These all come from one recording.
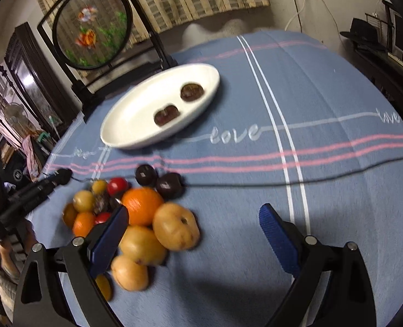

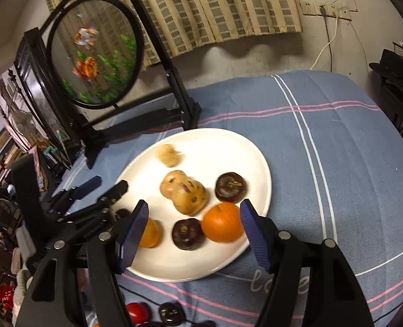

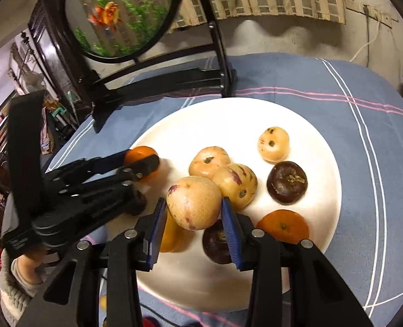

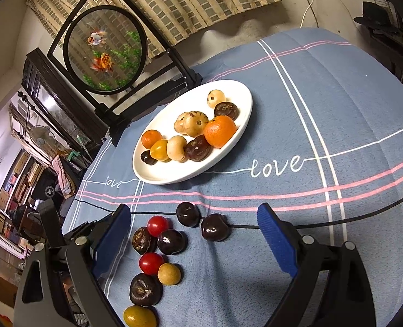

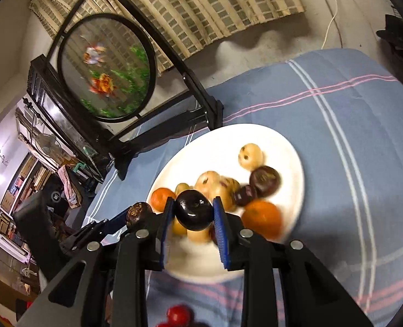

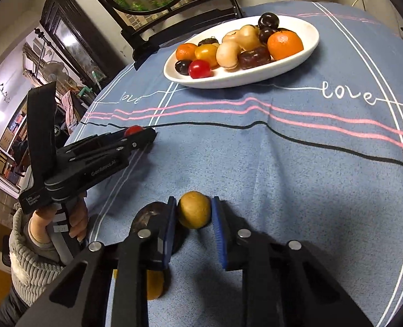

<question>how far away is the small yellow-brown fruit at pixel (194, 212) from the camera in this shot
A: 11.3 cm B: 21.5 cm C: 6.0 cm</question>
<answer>A</answer>
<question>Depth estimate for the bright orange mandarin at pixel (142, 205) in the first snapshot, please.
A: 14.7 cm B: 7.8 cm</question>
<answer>A</answer>
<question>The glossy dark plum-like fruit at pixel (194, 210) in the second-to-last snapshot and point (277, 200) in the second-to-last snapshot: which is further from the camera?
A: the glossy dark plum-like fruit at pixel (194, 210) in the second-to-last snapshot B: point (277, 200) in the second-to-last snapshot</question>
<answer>B</answer>
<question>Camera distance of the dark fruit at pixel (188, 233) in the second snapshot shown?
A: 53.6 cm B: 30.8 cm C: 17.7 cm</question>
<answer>C</answer>
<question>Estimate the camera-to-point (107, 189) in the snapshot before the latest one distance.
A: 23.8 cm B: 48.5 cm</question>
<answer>B</answer>
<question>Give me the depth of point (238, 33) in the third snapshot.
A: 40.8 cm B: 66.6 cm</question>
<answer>B</answer>
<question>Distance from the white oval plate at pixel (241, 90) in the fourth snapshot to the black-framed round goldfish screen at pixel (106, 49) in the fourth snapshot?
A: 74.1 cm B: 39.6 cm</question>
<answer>B</answer>
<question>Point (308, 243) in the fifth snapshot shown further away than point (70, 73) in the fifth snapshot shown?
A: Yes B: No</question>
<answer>B</answer>
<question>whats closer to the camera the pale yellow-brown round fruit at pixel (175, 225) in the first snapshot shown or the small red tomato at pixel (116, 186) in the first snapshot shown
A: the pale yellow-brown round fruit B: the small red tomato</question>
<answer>A</answer>
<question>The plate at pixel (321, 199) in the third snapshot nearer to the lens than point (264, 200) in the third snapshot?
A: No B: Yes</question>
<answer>B</answer>
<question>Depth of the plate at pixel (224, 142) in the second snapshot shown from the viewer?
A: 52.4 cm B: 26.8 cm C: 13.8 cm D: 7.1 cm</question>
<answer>B</answer>
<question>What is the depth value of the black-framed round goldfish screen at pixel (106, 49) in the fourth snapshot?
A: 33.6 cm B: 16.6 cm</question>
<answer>A</answer>
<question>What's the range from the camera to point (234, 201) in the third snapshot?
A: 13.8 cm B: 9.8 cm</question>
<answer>A</answer>
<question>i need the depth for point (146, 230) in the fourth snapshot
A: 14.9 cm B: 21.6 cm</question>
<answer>B</answer>
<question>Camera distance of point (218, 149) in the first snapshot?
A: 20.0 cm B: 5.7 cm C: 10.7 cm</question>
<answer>A</answer>
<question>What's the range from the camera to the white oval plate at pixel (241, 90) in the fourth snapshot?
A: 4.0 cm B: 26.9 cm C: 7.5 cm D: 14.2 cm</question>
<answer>B</answer>
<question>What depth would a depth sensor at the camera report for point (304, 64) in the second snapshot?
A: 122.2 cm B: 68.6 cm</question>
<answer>B</answer>
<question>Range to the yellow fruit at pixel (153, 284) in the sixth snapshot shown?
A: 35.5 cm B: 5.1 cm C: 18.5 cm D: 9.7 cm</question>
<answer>D</answer>
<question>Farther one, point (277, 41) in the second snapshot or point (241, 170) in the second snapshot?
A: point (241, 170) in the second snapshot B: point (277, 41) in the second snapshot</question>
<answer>B</answer>
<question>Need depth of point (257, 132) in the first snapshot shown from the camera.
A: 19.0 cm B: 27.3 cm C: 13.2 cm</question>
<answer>A</answer>
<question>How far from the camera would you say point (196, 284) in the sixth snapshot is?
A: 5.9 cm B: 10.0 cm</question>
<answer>B</answer>
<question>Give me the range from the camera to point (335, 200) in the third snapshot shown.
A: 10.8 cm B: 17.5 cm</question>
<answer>A</answer>
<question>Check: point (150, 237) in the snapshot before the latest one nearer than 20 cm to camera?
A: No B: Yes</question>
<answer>B</answer>
